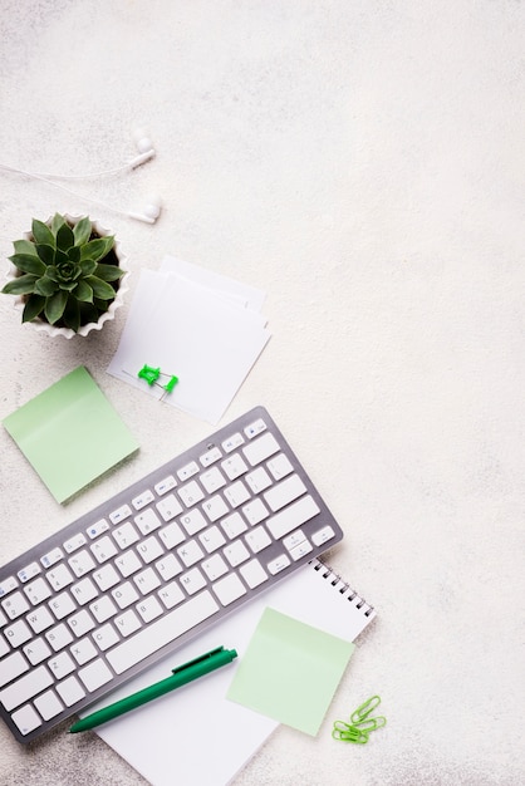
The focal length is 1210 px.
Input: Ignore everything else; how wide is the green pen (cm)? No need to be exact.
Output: 1cm
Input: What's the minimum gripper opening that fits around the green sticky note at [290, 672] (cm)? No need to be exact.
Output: 8cm
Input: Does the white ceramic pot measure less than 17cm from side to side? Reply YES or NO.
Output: YES
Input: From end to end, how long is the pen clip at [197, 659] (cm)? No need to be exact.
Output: 4cm
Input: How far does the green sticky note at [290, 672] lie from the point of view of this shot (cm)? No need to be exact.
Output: 93cm
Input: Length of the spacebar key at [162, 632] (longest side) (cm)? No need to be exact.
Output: 9cm
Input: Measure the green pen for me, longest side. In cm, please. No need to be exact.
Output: 14cm
